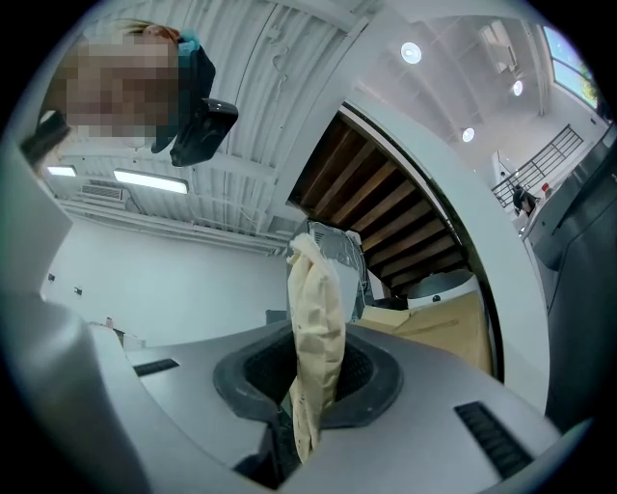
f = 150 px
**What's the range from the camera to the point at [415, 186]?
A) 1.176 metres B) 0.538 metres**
A) 1.176 metres

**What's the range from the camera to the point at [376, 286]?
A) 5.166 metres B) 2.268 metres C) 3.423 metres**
B) 2.268 metres

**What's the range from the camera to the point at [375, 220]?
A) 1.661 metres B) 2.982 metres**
A) 1.661 metres

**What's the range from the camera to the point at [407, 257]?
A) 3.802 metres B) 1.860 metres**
B) 1.860 metres

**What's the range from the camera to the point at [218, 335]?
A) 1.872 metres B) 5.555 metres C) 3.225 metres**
A) 1.872 metres

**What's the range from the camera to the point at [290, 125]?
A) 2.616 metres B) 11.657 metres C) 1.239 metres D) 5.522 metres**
C) 1.239 metres

